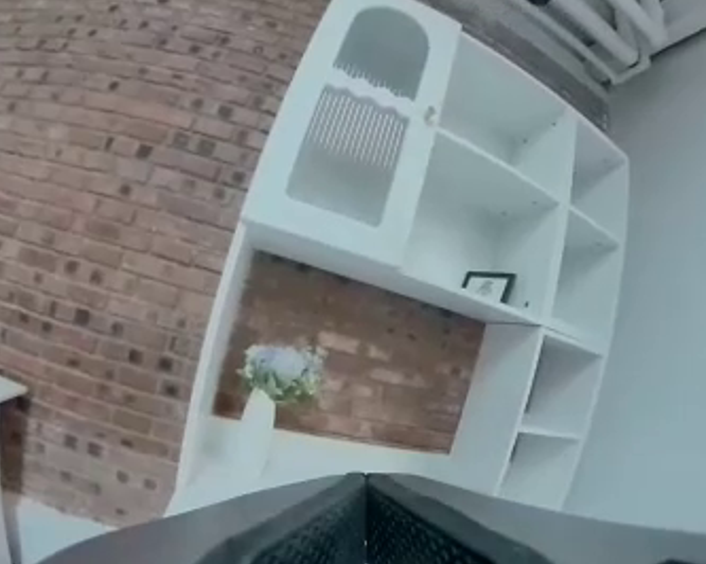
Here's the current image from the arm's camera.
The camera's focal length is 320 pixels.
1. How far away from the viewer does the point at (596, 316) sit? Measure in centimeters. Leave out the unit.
80.4
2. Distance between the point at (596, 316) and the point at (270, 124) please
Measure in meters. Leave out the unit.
1.092
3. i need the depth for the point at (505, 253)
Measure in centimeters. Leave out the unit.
87.6
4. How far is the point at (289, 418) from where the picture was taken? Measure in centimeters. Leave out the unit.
80.6
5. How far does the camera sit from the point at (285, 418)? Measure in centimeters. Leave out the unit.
80.3
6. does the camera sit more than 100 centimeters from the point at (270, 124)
No
